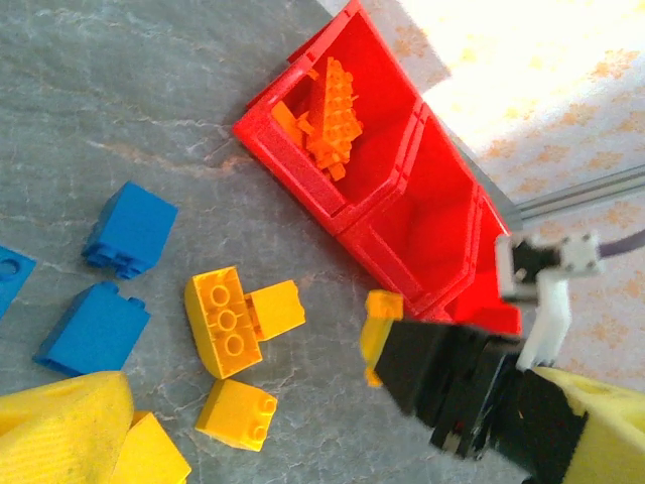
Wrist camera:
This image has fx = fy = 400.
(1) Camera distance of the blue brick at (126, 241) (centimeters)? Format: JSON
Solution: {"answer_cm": 20.7}
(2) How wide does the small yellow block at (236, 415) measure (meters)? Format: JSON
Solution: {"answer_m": 0.041}
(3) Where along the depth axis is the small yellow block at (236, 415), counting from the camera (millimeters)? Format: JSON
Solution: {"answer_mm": 234}
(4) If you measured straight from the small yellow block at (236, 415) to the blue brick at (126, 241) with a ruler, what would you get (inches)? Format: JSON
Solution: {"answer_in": 4.7}
